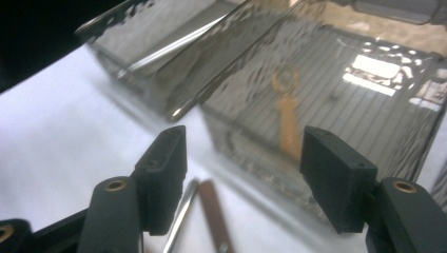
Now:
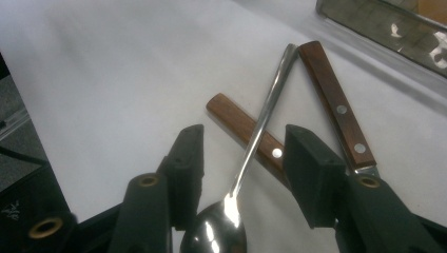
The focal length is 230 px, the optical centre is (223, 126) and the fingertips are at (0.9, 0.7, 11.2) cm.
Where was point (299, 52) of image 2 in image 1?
[199, 188]
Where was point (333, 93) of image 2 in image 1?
[219, 233]
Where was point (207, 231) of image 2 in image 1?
out of view
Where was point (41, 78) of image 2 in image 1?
out of view
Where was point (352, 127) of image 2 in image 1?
out of view
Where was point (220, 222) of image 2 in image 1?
out of view
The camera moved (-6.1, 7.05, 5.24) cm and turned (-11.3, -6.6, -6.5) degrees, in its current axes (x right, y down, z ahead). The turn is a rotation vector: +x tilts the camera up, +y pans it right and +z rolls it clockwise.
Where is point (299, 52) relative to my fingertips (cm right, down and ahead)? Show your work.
In image 1: (199, 188)
Lens distortion: small
Without the rotation = (199, 188) rotated by (11.3, 6.6, 6.5) degrees = (222, 140)
Parallax in y = 140 - 52 = 88 px
Pixels from centre = 140 - 126 = 14 px
Depth = (focal length * move down - pixels from centre * move ahead) / parallax = (230 * 7.05 - 14 * 5.24) / 88 = (1621.5 - 73.36) / 88 = 1548.14 / 88 = 17.6 cm
Right of the camera = (x - centre x) * depth / focal length = (299 - 223) * 17.6 / 230 = 5.8 cm
Down from the camera = (y - centre y) * depth / focal length = (52 - 126) * 17.6 / 230 = -5.7 cm
From the fingertips = (right, down, depth) - fingertips = (5.8, -5.7, 17.6) - (0.9, 0.7, 11.2) = (4.9, -6.4, 6.4) cm
Between the fingers? no
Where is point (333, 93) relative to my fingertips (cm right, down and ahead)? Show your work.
In image 1: (219, 233)
Lens distortion: small
Without the rotation = (219, 233) rotated by (11.3, 6.6, 6.5) degrees = (236, 182)
Parallax in x = 236 - 333 = -97 px
Pixels from centre = 236 - 223 = 13 px
Depth = (focal length * move right - pixels from centre * move ahead) / parallax = (230 * (-6.1) - 13 * 5.24) / (-97) = (-1403 - 68.12) / (-97) = -1471.12 / (-97) = 15.2 cm
Right of the camera = (x - centre x) * depth / focal length = (333 - 223) * 15.2 / 230 = 7.3 cm
Down from the camera = (y - centre y) * depth / focal length = (93 - 126) * 15.2 / 230 = -2.2 cm
From the fingertips = (right, down, depth) - fingertips = (7.3, -2.2, 15.2) - (0.9, 0.7, 11.2) = (6.4, -2.9, 4.0) cm
Between the fingers? no
